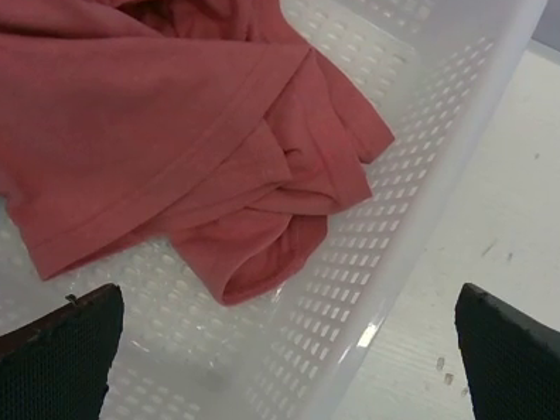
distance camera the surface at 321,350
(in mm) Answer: Looks like 265 millimetres.
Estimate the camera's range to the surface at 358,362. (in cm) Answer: Close to 25.1 centimetres.
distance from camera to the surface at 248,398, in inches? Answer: Approximately 12.0 inches.
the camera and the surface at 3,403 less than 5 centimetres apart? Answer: No.
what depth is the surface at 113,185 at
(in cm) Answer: Close to 31.9 centimetres.
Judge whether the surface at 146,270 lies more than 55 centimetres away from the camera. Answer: No.
